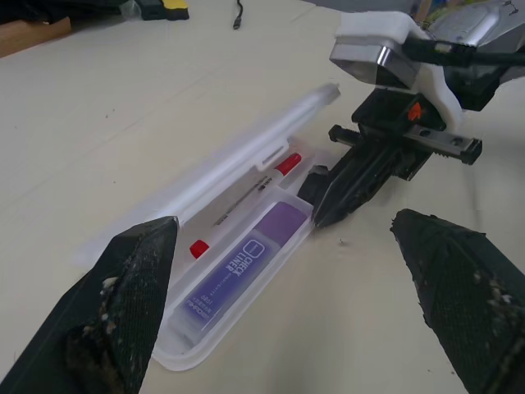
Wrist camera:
Suppose someone rolled the purple marker near column 194, row 318 directly at the red marker near column 274, row 176. Would it head toward the left or right of the photo? Answer: right
Which is horizontally closer to the left edge of the image, the red marker near column 274, row 176 or the purple marker near column 194, row 318? Answer: the purple marker
